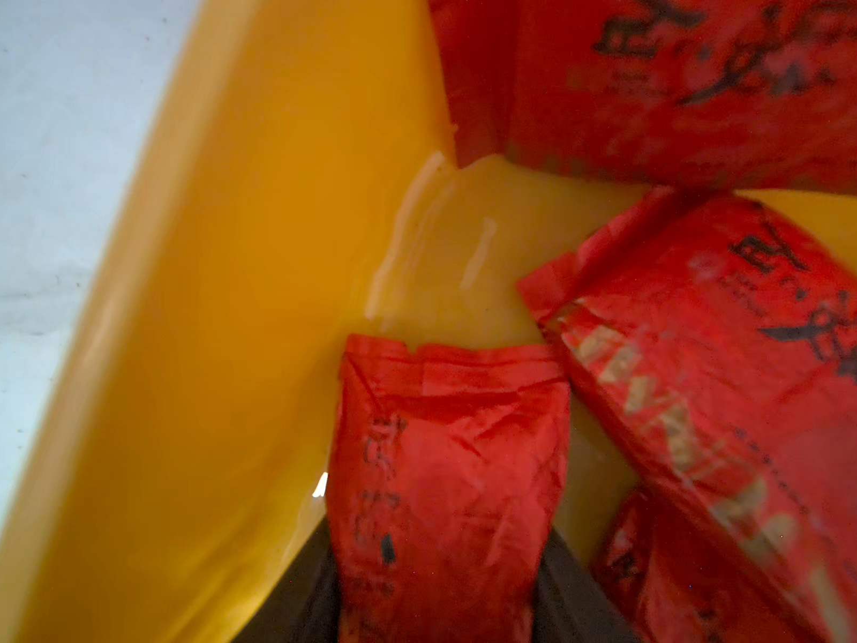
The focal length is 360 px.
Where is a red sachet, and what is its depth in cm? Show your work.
Pixel: (448, 467)
Endpoints: (327, 487), (559, 500)
Span in pixels = sqrt((559 - 327)^2 + (500 - 487)^2) = 232 px
Physical span: about 4.2 cm
Distance from the camera = focal length * physical span / span in pixels = 360 * 4.2 / 232 = 6.5 cm
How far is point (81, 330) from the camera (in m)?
0.101
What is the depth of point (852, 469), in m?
0.060
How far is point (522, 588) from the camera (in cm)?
6.4
